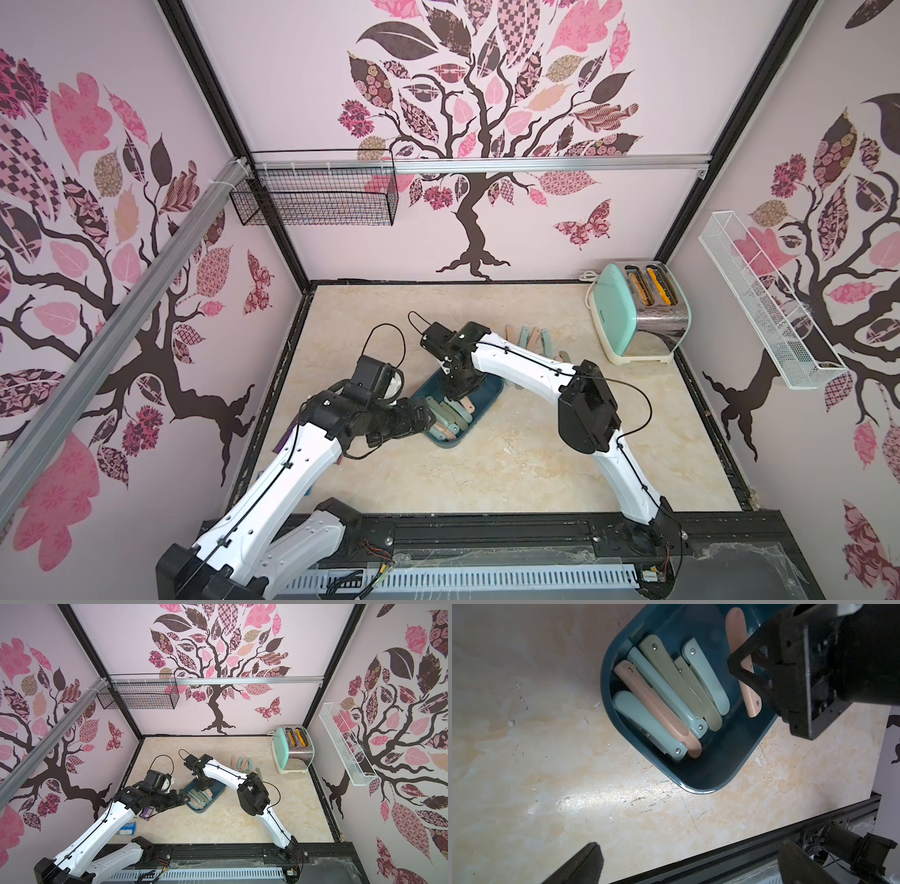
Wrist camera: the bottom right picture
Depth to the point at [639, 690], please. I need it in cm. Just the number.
18
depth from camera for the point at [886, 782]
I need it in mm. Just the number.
567
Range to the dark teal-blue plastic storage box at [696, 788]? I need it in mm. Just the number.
186
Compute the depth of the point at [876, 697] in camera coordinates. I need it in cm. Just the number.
9
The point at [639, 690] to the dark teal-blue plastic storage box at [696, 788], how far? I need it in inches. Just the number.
4
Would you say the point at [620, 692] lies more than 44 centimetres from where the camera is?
no
